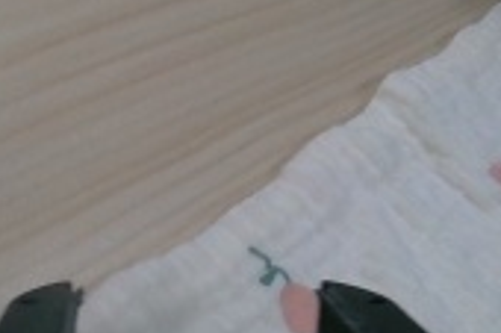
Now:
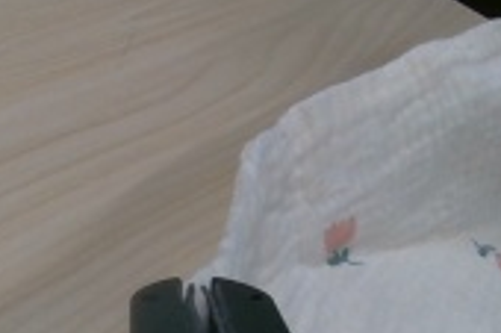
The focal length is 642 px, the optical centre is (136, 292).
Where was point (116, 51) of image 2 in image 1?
out of view
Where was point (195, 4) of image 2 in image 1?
out of view
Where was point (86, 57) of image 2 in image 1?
out of view
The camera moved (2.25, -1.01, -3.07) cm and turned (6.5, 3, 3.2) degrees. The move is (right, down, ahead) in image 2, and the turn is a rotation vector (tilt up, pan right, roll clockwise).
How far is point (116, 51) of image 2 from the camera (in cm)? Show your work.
Match in image 1: out of view, so can't triangulate
Depth by eye ≈ 30.6 cm
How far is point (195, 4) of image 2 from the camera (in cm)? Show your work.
Match in image 1: out of view, so can't triangulate
Depth by eye ≈ 36.0 cm
